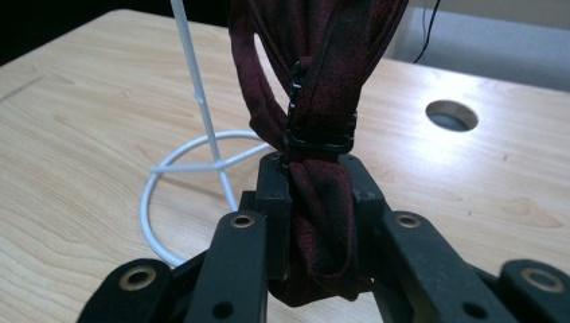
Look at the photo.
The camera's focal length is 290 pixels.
From the camera, how far is the small black buckle? I need it in centimeters. 8.9 centimeters.
Need the farther of pixel <312, 160> and pixel <394, 238> from the camera. Pixel <312, 160>.
Please report the distance between the lens and the bunched dark red strap. I need it in centimeters. 8.3 centimeters.
Is the gap between the camera and pixel <449, 249> smaller than 3 centimeters? No.
